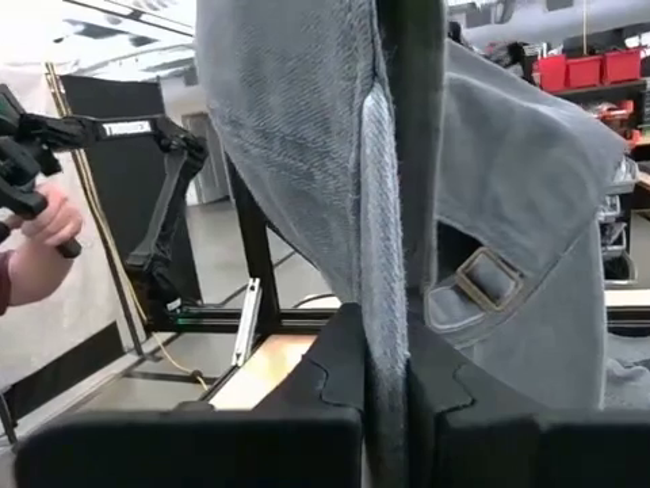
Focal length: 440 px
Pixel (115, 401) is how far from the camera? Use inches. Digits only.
88
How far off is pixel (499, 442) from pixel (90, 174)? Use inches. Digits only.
115
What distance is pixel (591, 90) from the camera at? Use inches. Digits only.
74
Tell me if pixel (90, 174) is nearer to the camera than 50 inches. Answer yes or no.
No
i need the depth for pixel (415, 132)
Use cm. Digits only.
10
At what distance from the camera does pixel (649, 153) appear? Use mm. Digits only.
2269
